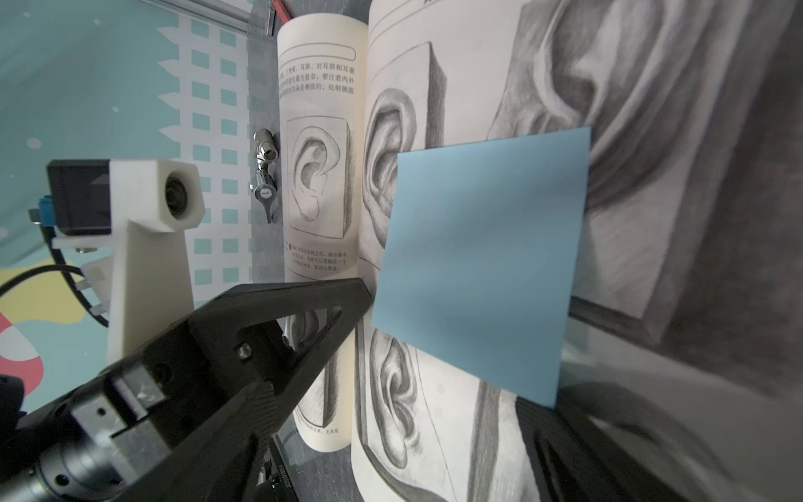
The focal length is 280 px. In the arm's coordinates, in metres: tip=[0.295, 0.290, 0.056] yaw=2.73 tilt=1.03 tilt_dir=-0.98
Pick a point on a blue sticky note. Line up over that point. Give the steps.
Blue sticky note: at (478, 269)
Going straight down, the gripper lands at: (464, 377)
Gap right in the image ≈ 0.010 m
Gap up in the image ≈ 0.042 m
Image right, in the arm's axes = (cos(yaw), sin(yaw)) = (cos(2.73), sin(2.73)) = (-0.916, 0.400)
Image up, in the arm's axes = (-sin(yaw), cos(yaw)) = (-0.400, -0.916)
Move = gap right · image right + gap up · image up = 0.010 · (-0.916, 0.400) + 0.042 · (-0.400, -0.916) = (-0.026, -0.034) m
Target = tip + move = (0.295, 0.290) + (-0.026, -0.034) = (0.269, 0.256) m
Length of the move = √((-0.026)² + (-0.034)²) = 0.043 m
Already lined up (within 0.02 m)? 0.043 ≥ 0.02, so no
